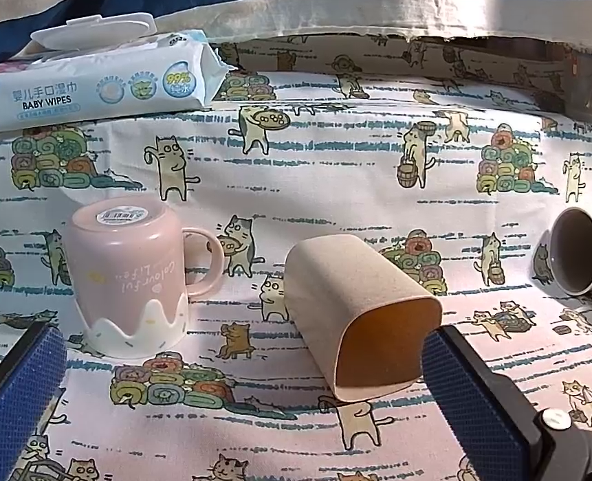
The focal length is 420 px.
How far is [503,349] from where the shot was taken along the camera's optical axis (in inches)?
11.12

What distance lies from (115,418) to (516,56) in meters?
0.601

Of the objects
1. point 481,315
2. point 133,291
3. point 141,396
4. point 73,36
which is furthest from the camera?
point 481,315

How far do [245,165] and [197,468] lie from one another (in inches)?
8.42

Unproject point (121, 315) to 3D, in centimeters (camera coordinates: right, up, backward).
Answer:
(-11.0, -5.0, -25.1)

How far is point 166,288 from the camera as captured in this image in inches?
10.30

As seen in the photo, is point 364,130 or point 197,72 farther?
point 364,130

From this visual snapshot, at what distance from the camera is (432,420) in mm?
224

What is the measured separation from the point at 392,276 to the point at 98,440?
0.192 m

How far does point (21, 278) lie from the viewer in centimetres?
32.3

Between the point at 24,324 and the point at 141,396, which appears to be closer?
the point at 141,396

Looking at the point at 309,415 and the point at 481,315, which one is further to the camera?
the point at 481,315

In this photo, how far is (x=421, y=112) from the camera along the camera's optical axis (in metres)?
0.330

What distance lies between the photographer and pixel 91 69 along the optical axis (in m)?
0.256

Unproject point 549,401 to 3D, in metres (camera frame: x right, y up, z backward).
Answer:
(0.168, -0.107, -0.226)

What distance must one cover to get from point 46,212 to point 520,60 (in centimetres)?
58.9

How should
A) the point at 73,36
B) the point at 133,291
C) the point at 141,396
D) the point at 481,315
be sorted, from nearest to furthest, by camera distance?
the point at 141,396 < the point at 133,291 < the point at 73,36 < the point at 481,315

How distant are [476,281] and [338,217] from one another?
15.1 centimetres

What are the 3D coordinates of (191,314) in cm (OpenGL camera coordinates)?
(-8.1, -5.9, -32.1)

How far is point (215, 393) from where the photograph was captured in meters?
0.234

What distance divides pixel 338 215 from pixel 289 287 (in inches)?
3.00

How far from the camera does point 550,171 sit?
364 mm

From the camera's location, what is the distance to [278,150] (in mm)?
316
